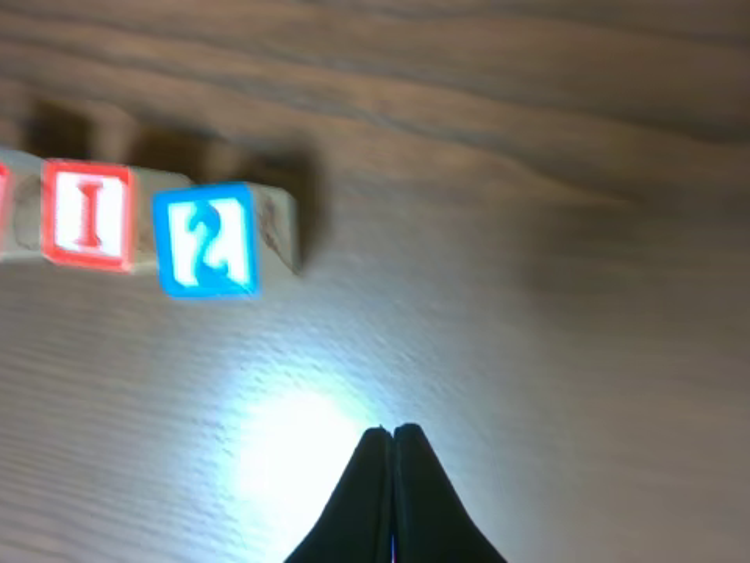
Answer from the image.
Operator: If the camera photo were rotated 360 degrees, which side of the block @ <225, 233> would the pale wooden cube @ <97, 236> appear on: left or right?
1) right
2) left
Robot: 2
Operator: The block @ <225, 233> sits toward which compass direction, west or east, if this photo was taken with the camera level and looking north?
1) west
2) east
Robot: 1
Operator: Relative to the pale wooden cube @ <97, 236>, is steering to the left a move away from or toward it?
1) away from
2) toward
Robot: 2
